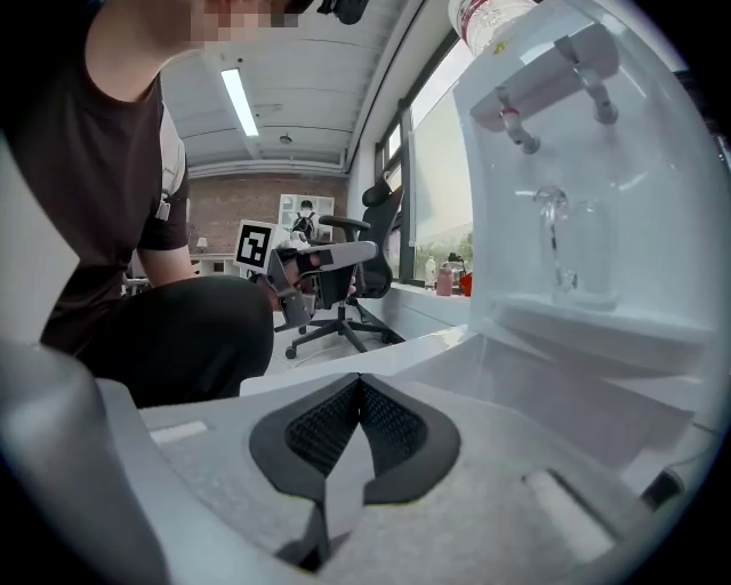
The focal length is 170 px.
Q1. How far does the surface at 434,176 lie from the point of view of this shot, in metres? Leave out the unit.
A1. 1.22

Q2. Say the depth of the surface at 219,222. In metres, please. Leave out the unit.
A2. 2.94

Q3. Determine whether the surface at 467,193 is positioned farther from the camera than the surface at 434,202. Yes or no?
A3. No

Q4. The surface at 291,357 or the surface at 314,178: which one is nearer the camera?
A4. surface at 291,357

